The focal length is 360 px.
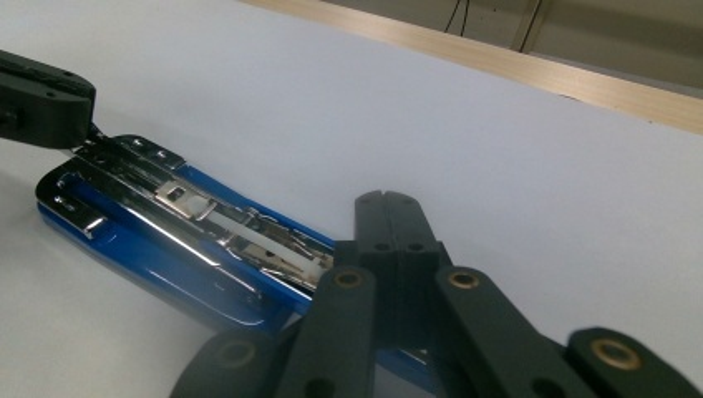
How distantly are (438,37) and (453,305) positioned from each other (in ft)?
1.180

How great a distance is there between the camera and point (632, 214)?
18.2cm

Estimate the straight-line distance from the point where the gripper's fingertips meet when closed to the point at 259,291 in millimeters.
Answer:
49

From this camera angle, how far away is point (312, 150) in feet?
0.680

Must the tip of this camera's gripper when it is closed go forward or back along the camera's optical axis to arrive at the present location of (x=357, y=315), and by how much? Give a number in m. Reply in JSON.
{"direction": "back", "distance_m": 0.053}

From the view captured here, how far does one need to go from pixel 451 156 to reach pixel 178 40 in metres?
0.242

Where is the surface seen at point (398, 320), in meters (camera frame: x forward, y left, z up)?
(0.081, -0.011, -0.027)

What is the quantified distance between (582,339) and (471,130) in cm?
18.7

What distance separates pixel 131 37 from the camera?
0.967 ft

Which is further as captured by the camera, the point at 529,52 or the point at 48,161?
the point at 529,52

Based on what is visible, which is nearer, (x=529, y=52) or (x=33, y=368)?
(x=33, y=368)

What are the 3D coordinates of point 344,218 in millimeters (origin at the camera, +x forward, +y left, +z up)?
(174, 3, -9)

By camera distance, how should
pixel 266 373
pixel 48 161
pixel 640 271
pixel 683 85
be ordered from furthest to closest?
pixel 683 85
pixel 48 161
pixel 640 271
pixel 266 373

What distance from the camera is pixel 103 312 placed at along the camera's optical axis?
0.138 m

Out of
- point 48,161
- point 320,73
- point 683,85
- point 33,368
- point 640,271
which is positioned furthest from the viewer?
point 683,85

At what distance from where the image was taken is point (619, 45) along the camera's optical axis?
44.09 inches

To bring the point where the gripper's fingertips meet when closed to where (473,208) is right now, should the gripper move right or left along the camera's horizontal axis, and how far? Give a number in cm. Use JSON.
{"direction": "right", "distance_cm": 5.3}

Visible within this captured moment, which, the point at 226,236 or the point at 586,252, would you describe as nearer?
the point at 226,236

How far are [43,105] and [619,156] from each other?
0.285 meters

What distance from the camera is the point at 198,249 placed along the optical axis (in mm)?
133

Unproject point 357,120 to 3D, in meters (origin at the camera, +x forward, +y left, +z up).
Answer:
(0.227, -0.005, 0.050)

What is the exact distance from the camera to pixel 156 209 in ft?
0.456

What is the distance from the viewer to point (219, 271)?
0.431ft

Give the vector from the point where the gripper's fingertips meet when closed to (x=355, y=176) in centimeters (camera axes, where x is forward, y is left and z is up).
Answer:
(8.1, 0.6, 2.1)

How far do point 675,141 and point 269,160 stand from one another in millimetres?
251

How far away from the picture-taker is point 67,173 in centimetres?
16.5

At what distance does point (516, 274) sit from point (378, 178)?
0.081 metres
